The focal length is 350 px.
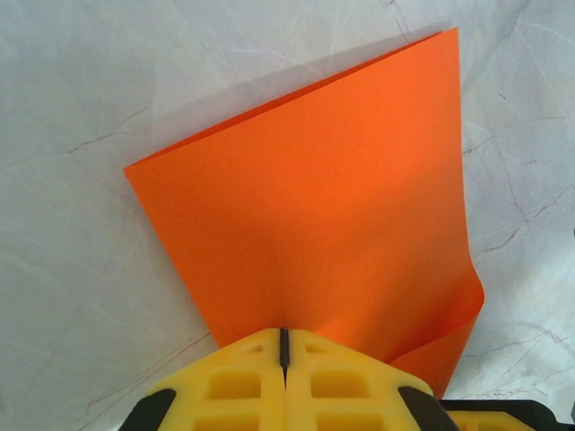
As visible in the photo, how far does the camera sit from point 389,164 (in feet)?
0.333

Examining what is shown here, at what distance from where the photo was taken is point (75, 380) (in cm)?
7.7

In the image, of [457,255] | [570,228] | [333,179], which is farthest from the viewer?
[570,228]

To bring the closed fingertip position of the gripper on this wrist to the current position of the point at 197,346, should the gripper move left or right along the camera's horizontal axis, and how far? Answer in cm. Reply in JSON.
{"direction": "left", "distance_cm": 2.2}

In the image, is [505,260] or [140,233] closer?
[140,233]

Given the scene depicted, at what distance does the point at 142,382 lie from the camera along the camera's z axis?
85mm

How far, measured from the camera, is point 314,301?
99mm

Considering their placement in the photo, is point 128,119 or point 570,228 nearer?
point 128,119

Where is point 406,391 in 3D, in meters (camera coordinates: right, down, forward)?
(0.022, 0.031, 0.062)

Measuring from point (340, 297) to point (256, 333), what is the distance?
0.030m

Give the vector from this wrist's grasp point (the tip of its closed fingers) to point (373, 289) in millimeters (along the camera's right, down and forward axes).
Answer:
(28, -12, 18)

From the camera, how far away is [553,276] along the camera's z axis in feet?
0.595

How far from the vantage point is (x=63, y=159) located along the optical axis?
0.066 metres

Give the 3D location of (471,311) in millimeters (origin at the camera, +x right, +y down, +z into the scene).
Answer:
(77, 38, 142)

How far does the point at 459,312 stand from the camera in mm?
139

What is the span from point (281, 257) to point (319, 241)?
0.012m

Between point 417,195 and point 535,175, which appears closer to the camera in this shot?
point 417,195

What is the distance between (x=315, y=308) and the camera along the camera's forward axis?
0.100 metres

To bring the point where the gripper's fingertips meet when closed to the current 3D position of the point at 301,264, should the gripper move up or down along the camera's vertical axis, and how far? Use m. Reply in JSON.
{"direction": "up", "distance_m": 0.022}

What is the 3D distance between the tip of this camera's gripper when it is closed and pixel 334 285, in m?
0.023

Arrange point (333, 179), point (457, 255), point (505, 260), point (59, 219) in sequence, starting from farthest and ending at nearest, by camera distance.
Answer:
point (505, 260)
point (457, 255)
point (333, 179)
point (59, 219)

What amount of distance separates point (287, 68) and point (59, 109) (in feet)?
0.158

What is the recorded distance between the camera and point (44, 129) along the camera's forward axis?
63mm

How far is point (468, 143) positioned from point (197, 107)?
94mm

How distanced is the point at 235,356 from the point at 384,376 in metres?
0.030

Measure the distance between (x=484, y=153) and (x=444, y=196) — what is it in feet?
0.085

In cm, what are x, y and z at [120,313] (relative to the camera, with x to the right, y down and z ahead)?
(-3.6, 2.2, 7.8)
